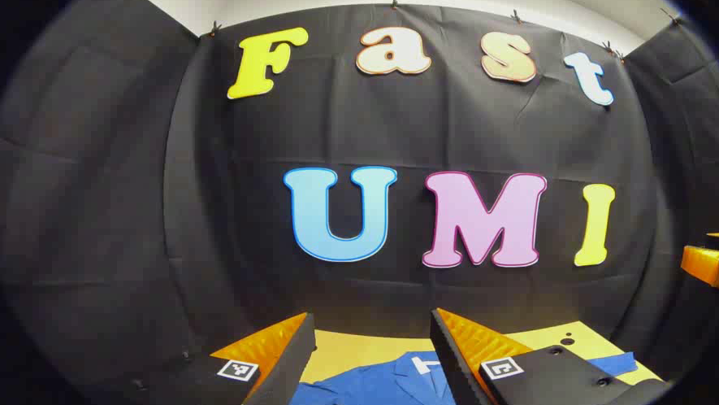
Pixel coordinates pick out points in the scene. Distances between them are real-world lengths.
Query: Can you measure the spot at pixel <197, 277> to the spot at pixel <509, 260>?
Result: 39.6 inches.
Query: Can you measure the spot at pixel <507, 342> to the spot at pixel <282, 50>?
Result: 39.2 inches.
Query: Can you measure the spot at pixel <450, 163> to the spot at pixel <244, 112>?
Result: 26.9 inches.
Query: Give me the depth of the spot at pixel <507, 342>.
Result: 3.4 inches.
Query: At what distance from the camera does the spot at pixel <205, 93> appear?
Result: 30.3 inches.
Query: What's the distance from my viewpoint to the spot at pixel <197, 277>?
Result: 28.8 inches.
